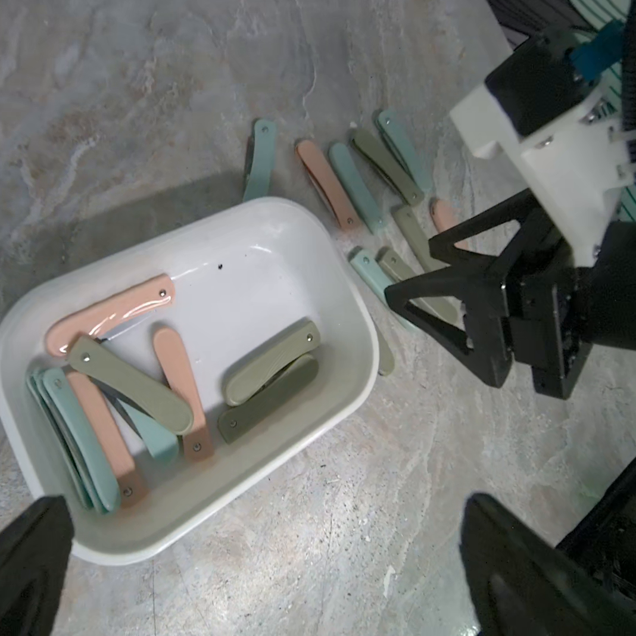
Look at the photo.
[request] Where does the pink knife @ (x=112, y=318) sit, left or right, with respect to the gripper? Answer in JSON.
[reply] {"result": "left"}
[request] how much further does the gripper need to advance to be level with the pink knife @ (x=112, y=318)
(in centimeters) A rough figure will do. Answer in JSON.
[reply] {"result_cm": 20}
